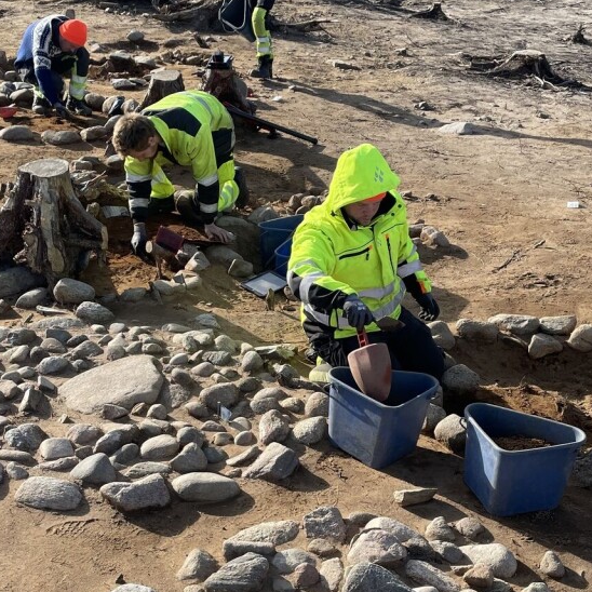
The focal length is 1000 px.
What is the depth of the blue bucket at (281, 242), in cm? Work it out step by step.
Edge pixels: (301, 214), (281, 277)
Real size ≈ 40.6 cm
Apparent size = √((301 − 281)² + (277 − 214)²) = 66 px
Distance from the camera = focal length × real size ÷ apparent size = 1000 × 40.6 ÷ 66 = 615.2 cm
